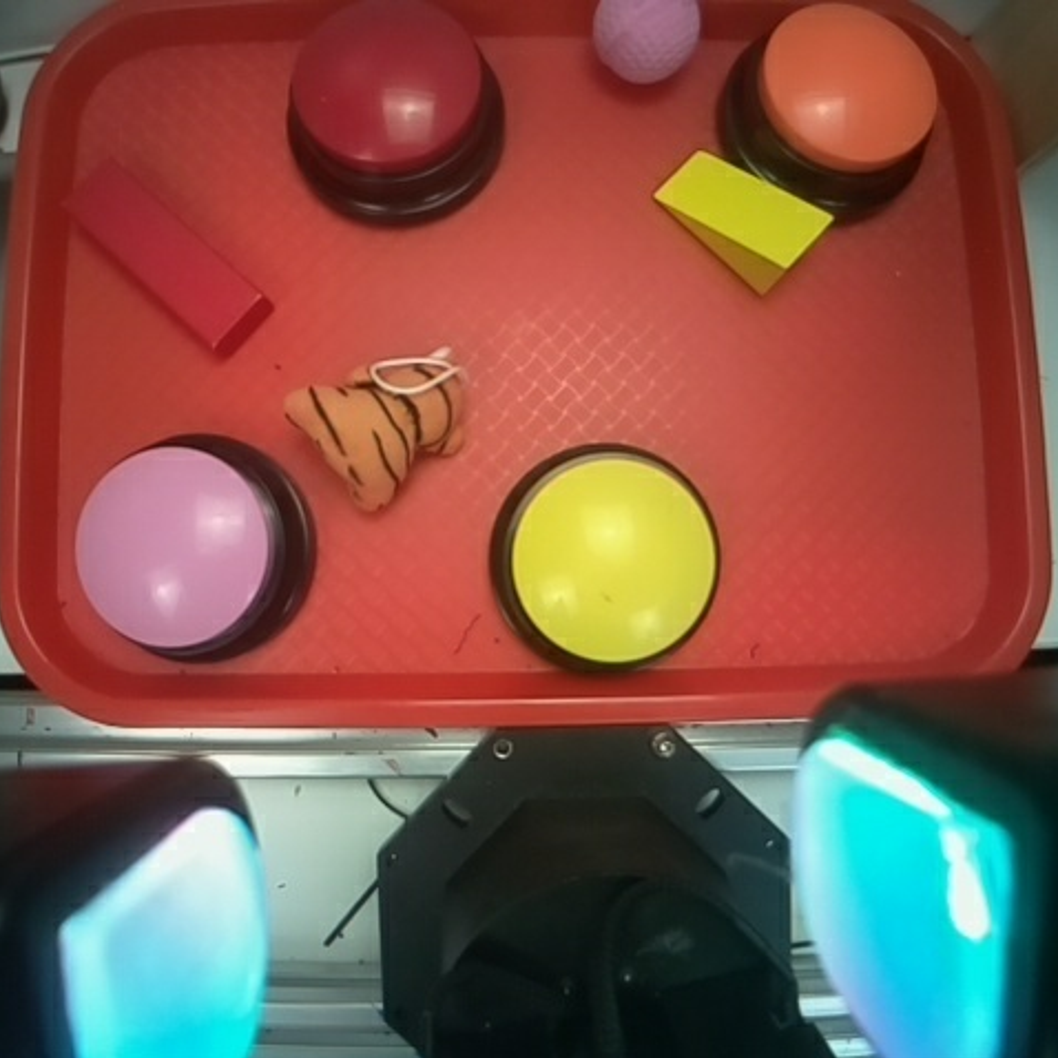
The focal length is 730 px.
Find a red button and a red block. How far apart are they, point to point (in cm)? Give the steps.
Red button: at (392, 105), depth ≈ 25.5 cm
Red block: at (164, 253), depth ≈ 27.2 cm
Offset in the image plane ≈ 10.2 cm
Depth offset = 27.2 - 25.5 = 1.7 cm
Straight-line distance = sqrt(offset in the image plane^2 + depth offset^2) = sqrt(10.2^2 + 1.7^2) = 10.3 cm
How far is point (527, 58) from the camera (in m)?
0.296
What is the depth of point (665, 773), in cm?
26.7
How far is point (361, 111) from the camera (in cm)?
25.6
